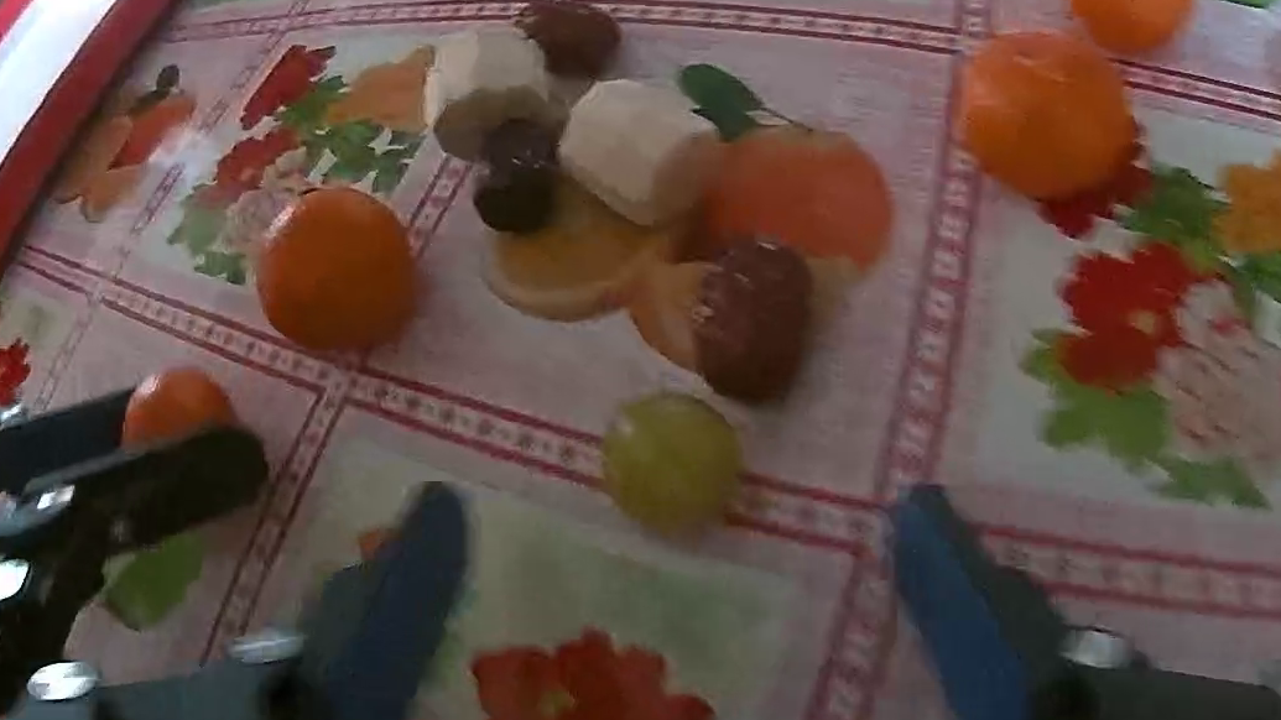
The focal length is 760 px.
Query: Quick check: width of the wrinkled brown date at pixel (751, 312) (inches)?
Result: Approximately 0.8 inches
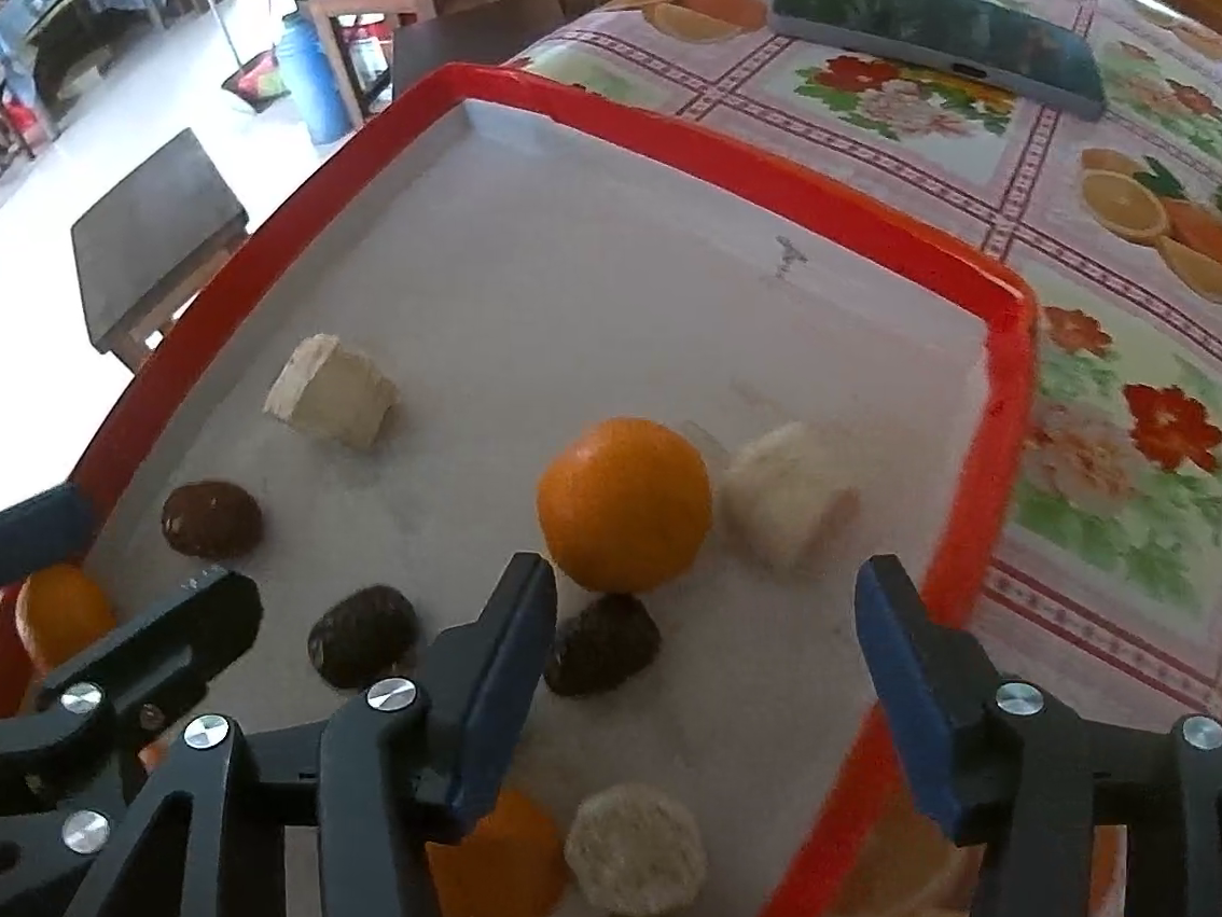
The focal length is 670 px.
Query: Quick check: width of the orange at pixel (622, 503) (inches)?
Result: Approximately 1.4 inches
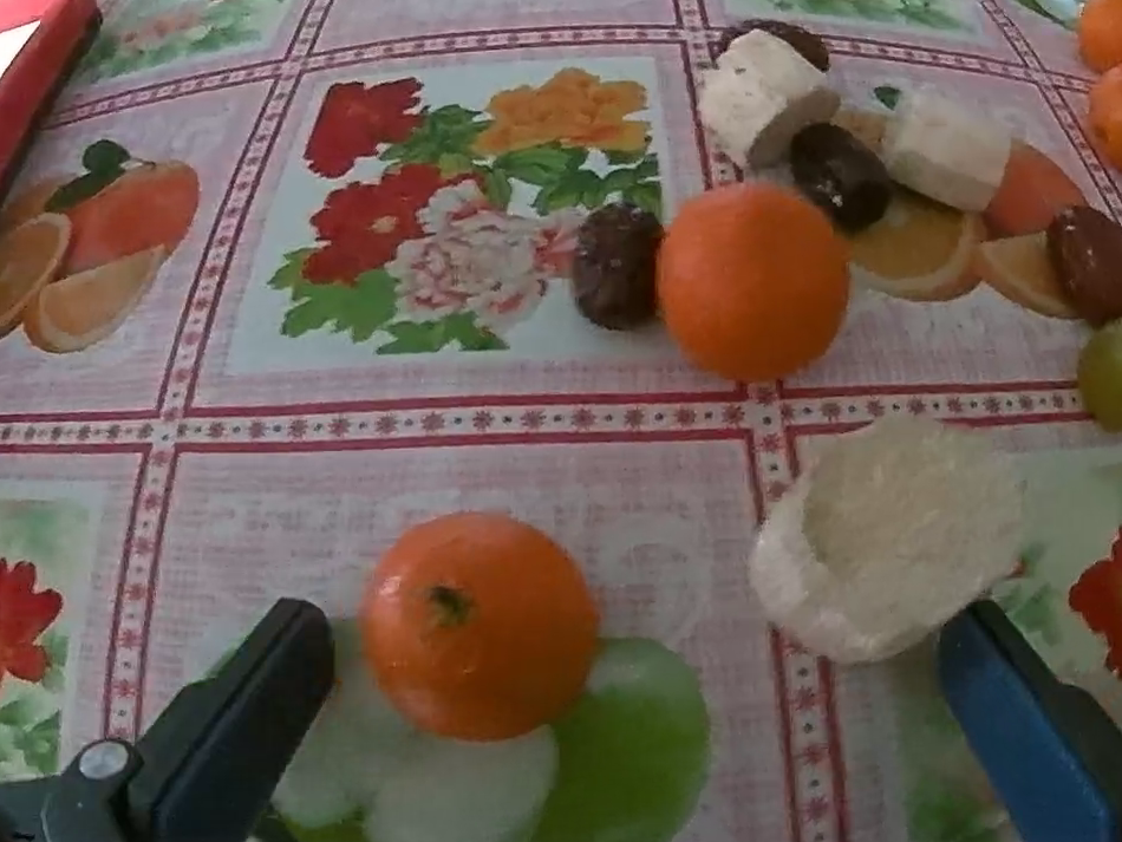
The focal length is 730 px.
Query: Quick check: width of the small orange at pixel (752, 267) (inches)?
Result: Approximately 1.4 inches
